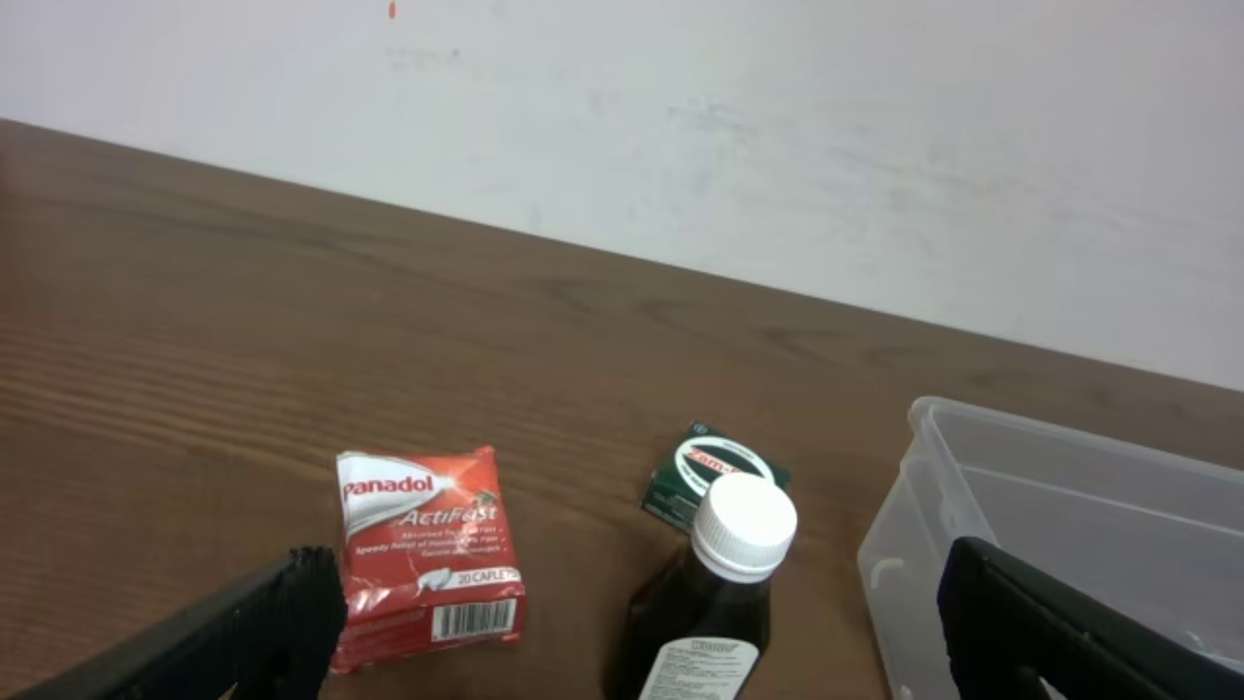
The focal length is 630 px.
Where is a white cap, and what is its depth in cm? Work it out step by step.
Location: (745, 516)
Opposite edges: (721, 573), (767, 481)
Span in the image = √((767 - 721)² + (573 - 481)²) = 103 px
Real span ≈ 3.3 cm
Distance = focal length · real span / span in the image = 630 · 3.3 / 103 = 20.2 cm
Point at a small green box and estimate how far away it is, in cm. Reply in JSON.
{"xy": [710, 455], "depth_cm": 34.9}
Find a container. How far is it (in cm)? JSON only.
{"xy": [1116, 514], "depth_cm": 32.4}
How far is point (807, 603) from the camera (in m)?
0.313
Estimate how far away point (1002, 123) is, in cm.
54.5
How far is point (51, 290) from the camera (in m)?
0.379
